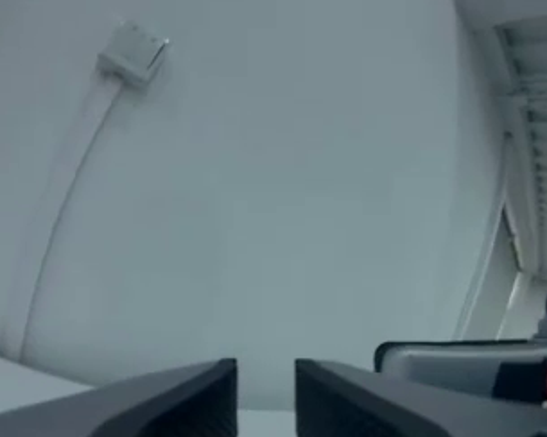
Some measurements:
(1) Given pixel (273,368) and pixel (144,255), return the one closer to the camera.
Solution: pixel (144,255)
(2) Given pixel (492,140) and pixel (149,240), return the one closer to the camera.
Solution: pixel (149,240)
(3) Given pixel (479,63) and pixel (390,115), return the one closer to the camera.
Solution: pixel (390,115)
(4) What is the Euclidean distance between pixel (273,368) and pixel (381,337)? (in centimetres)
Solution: 46.5 cm
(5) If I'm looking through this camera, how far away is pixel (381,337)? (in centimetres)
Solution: 86.0 cm
